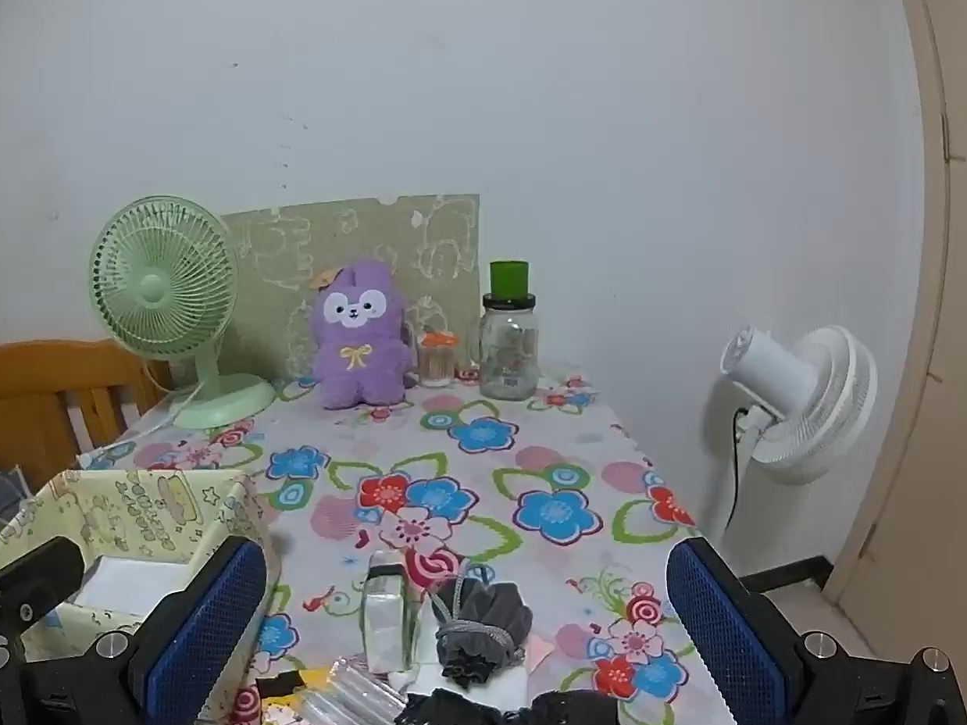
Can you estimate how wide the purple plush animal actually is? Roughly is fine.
5 in
